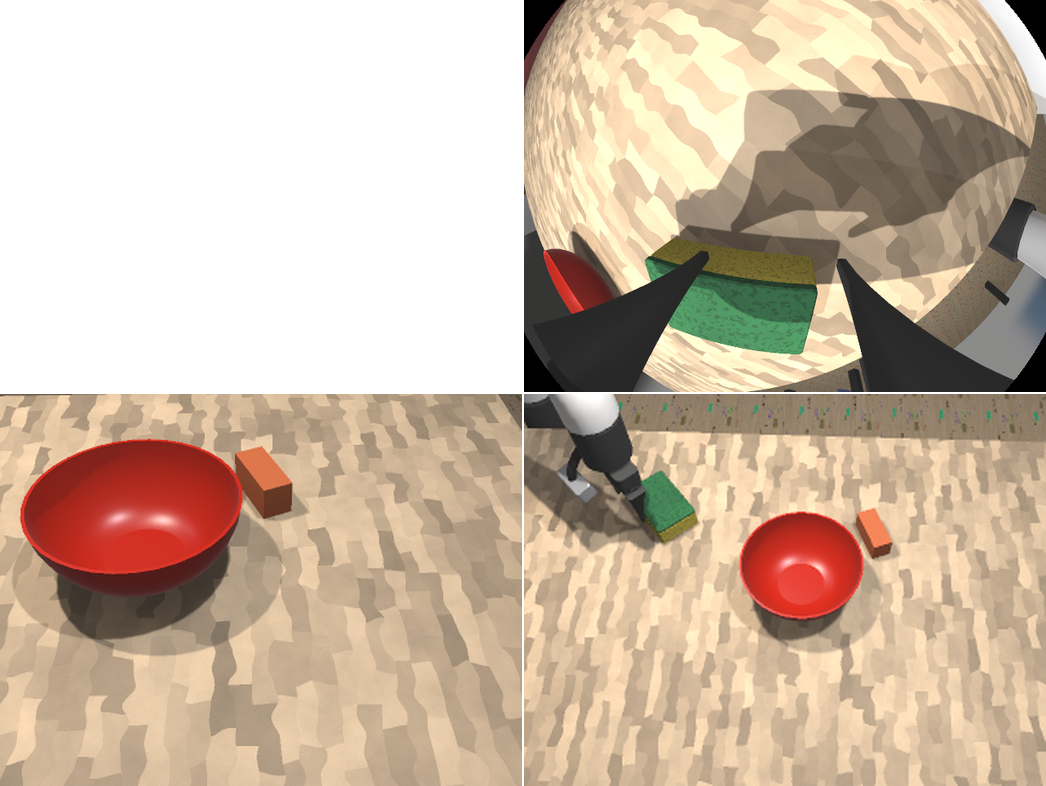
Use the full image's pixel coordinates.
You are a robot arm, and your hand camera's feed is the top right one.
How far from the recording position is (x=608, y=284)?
0.15 meters

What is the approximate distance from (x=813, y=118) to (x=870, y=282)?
124mm

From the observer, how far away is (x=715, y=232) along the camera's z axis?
0.12 m

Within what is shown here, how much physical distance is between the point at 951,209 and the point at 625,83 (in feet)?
0.97

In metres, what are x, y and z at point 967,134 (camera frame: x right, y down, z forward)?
(0.149, -0.050, 0.090)

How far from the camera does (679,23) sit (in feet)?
0.28

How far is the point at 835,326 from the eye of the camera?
0.13m

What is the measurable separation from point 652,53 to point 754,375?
0.38 meters

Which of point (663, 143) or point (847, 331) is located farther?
point (847, 331)

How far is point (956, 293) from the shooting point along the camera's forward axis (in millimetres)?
1138

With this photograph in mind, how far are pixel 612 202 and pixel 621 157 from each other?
0.154 feet

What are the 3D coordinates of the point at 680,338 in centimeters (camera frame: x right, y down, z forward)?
(-13.3, 18.2, 15.5)

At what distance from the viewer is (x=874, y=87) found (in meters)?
0.09

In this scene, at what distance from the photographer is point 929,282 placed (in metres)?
0.12

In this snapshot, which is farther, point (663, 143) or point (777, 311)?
point (663, 143)

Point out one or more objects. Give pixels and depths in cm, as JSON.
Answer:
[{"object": "sponge", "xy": [743, 296], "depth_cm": 8.4}]

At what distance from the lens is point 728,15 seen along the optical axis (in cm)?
8.3
